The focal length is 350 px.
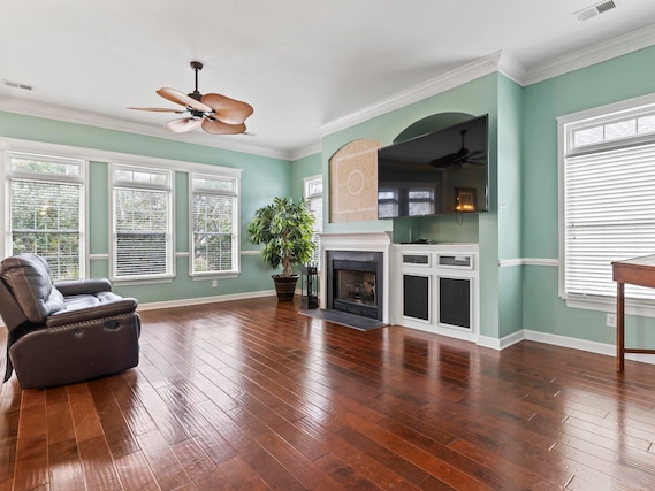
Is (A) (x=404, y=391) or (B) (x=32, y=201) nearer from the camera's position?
(A) (x=404, y=391)

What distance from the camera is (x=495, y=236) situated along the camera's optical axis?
12.0 ft

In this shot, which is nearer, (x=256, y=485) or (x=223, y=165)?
(x=256, y=485)

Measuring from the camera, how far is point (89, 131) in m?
5.46

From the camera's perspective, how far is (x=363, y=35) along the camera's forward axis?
129 inches

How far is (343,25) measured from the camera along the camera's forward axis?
3149 mm

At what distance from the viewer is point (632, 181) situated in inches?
125

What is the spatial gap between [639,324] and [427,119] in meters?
3.10

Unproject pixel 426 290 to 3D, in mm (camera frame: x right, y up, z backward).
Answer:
(1235, -558, -4338)

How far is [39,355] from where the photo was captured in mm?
2745

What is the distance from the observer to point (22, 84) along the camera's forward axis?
4.43 m

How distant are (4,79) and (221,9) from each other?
10.6 feet

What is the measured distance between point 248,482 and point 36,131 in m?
5.72

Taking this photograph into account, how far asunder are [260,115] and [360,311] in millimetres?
3325

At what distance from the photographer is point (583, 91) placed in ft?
11.4

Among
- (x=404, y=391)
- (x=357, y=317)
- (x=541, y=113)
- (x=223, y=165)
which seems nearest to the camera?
(x=404, y=391)

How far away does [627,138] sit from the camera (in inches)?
126

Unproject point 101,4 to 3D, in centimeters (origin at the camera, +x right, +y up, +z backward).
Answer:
(-181, 194, -291)

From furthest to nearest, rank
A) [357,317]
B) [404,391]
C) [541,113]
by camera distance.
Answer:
1. [357,317]
2. [541,113]
3. [404,391]

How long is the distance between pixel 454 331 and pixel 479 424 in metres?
2.03

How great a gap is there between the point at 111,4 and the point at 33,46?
1.32m

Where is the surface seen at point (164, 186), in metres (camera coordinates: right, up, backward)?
(-2.74, 0.99, -6.04)

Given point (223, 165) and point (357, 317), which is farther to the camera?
point (223, 165)
